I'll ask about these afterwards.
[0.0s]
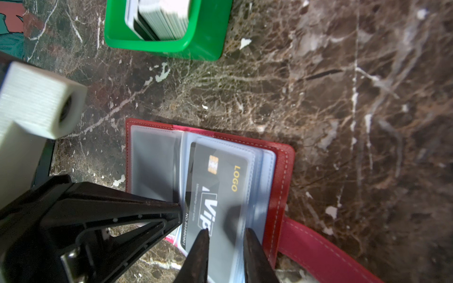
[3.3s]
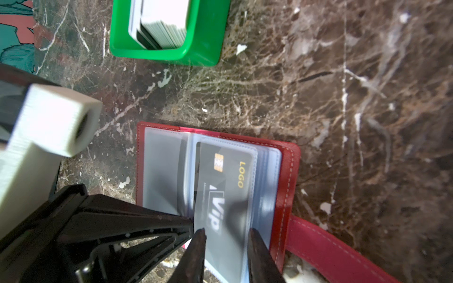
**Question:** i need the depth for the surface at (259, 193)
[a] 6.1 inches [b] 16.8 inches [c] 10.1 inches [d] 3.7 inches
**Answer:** d

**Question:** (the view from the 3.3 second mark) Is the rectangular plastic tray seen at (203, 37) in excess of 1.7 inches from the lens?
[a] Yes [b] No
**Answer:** a

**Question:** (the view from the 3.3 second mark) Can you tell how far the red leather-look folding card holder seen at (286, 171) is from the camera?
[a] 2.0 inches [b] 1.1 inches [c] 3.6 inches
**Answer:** c

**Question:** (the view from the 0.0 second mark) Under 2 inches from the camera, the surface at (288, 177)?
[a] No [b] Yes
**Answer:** a

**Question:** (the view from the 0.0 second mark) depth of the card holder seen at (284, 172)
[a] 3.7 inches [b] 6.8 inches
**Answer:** a

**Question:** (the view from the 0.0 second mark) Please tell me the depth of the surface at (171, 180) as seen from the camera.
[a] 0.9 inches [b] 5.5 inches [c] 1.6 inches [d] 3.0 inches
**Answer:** b

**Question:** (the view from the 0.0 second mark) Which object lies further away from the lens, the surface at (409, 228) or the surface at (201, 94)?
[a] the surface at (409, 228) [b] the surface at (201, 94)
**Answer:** b

